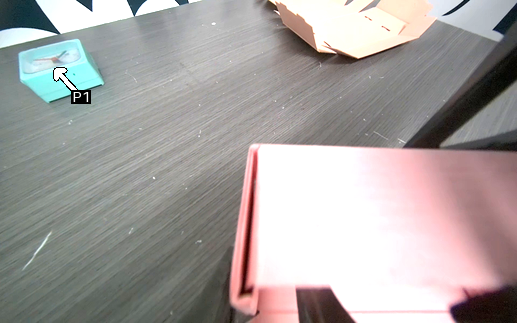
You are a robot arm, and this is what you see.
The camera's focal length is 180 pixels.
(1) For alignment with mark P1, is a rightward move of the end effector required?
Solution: no
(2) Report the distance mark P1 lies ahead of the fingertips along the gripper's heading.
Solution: 0.152 metres
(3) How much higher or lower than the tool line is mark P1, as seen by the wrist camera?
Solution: up by 0.076 metres
